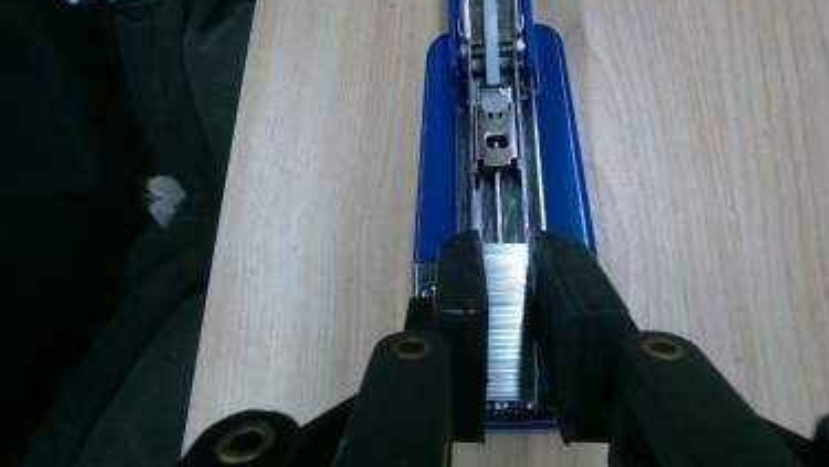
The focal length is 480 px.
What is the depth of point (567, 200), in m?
0.148
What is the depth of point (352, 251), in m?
0.165
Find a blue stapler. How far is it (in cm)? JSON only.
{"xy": [502, 180], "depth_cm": 13.6}
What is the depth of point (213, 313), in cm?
16.5
